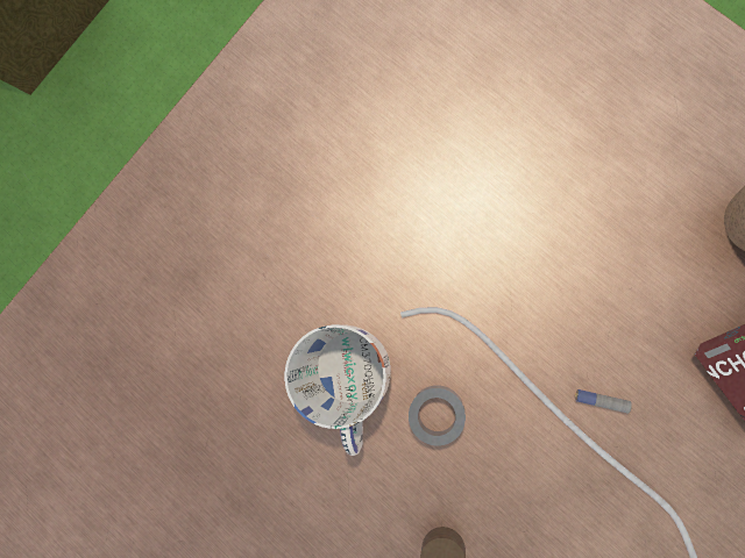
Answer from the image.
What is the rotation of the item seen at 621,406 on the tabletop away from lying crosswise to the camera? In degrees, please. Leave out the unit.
13

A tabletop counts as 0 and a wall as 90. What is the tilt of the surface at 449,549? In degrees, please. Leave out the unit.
1

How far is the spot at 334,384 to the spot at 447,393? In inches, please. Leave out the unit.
4

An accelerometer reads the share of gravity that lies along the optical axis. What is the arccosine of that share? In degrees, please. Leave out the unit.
9

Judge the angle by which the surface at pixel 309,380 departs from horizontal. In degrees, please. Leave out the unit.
83

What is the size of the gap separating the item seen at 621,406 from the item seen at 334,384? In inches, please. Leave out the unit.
6

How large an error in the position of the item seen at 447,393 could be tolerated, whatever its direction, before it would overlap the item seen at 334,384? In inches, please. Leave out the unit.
1

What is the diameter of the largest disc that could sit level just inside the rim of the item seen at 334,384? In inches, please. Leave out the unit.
3

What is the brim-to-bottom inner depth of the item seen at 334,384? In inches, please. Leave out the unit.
3

